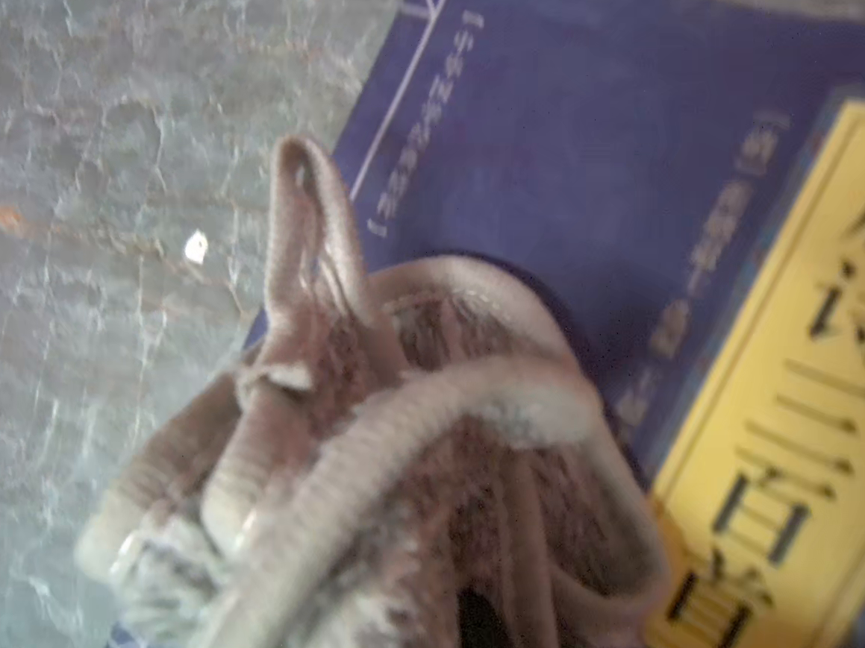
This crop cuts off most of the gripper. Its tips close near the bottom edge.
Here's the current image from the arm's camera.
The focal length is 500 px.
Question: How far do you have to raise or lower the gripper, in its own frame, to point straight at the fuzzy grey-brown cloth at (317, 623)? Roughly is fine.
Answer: 0.04 metres up.

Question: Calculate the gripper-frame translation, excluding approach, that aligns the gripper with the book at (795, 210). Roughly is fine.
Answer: 0.07 metres right, 0.07 metres up.

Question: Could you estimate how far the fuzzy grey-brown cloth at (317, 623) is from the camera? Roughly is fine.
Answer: 0.05 metres.

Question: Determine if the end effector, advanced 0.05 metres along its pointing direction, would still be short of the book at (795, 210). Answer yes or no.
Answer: No.

